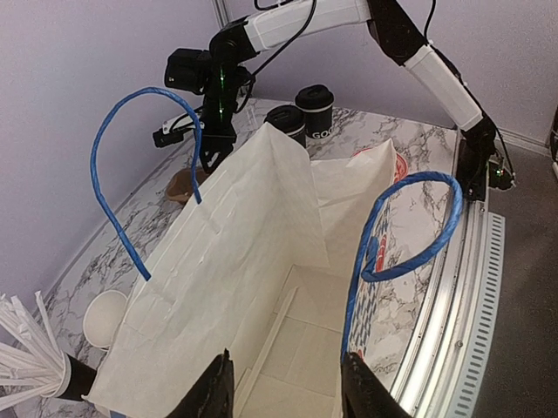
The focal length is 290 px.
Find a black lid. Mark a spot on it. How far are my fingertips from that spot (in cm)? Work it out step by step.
Where the fingertips would meet: at (287, 367), depth ≈ 9.3 cm
Black lid: at (312, 97), depth ≈ 61.8 cm
Ahead = object depth - fingertip depth = 61.8 - 9.3 = 52.5 cm
Right of the fingertips ≈ 6.2 cm
Down from the fingertips ≈ -31.3 cm
Distance = √(ahead² + right² + down²) = √(52.5² + 6.2² + (-31.3)²) = 61.4 cm
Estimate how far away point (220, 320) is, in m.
0.30
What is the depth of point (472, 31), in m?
0.50
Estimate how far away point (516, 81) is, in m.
0.52
